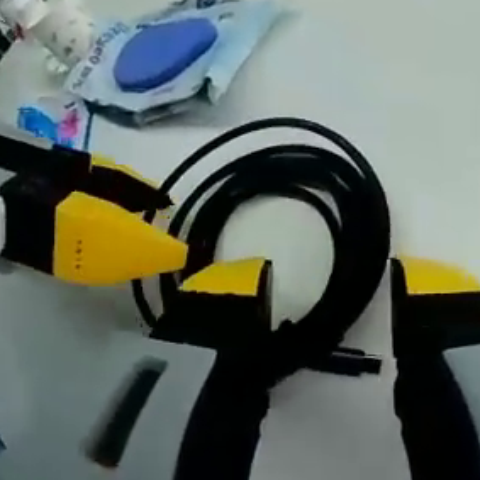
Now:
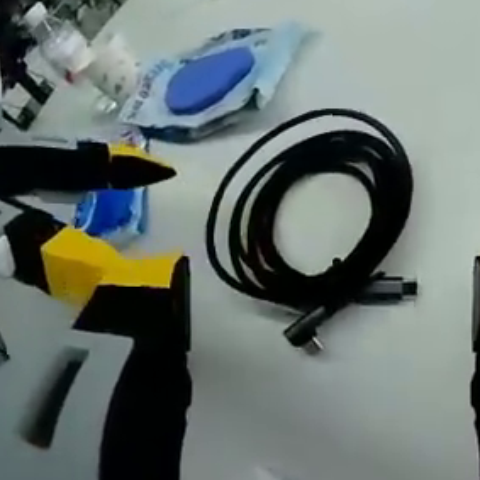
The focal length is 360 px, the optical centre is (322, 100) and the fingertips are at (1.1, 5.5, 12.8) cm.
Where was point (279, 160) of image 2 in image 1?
[227, 171]
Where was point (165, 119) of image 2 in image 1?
[110, 95]
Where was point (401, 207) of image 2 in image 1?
[375, 263]
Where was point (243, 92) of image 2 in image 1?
[196, 77]
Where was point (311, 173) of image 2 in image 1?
[263, 194]
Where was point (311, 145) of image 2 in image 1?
[266, 158]
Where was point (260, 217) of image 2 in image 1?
[199, 241]
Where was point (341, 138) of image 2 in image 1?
[302, 155]
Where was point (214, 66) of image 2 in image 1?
[171, 38]
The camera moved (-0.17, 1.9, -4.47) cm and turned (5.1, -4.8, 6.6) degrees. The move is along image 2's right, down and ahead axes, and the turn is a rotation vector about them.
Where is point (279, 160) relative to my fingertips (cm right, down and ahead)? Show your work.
Match in image 1: (227, 171)
Lens distortion: small
With the camera's turn undone = (227, 171) rotated by (-5.1, 4.8, -6.6) degrees = (267, 212)
Parallax in y = 212 - 160 = 52 px
Pixels from centre = 212 - 100 = 112 px
Depth = (focal length * move down - pixels from centre * move ahead) / parallax = (360 * 1.9 - 112 * (-4.47)) / 52 = (684 - (-500.64)) / 52 = 1184.64 / 52 = 22.8 cm
Right of the camera = (x - centre x) * depth / focal length = (279 - 322) * 22.8 / 360 = -2.7 cm
Down from the camera = (y - centre y) * depth / focal length = (160 - 100) * 22.8 / 360 = 3.8 cm
From the fingertips = (right, down, depth) - fingertips = (-2.7, 3.8, 22.8) - (1.1, 5.5, 12.8) = (-3.8, -1.7, 10.0) cm
Between the fingers? no
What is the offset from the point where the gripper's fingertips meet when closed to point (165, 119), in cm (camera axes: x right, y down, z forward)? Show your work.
Match in image 1: (110, 95)
Lens distortion: large, but it has little effect on this depth
With the camera's turn undone = (110, 95) rotated by (-5.1, 4.8, -6.6) degrees = (150, 148)
Parallax in y = 148 - 119 = 29 px
Pixels from centre = 148 - 100 = 48 px
Depth = (focal length * move down - pixels from centre * move ahead) / parallax = (360 * 1.9 - 48 * (-4.47)) / 29 = (684 - (-214.56)) / 29 = 898.56 / 29 = 31.0 cm
Right of the camera: about -14.6 cm
Down from the camera: about 1.8 cm
From the fingertips = (right, down, depth) - fingertips = (-14.6, 1.8, 31.0) - (1.1, 5.5, 12.8) = (-15.7, -3.7, 18.2) cm
Between the fingers? no
